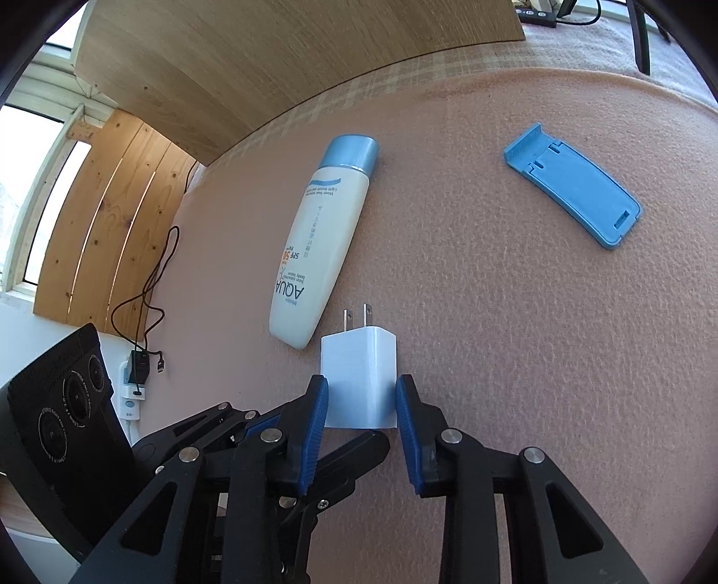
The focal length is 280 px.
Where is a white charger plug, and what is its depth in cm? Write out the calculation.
Position in the image: (357, 365)
Edges: (358, 328), (358, 428)
Apparent size = 428 - 328 = 100 px
True size ~ 4.5 cm
Distance = focal length * true size / apparent size = 280 * 4.5 / 100 = 12.6 cm
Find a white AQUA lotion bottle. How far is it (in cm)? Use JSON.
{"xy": [332, 201], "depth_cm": 15.2}
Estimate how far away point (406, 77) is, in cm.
18.4
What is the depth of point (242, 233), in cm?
25.9
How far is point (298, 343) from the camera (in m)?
0.16
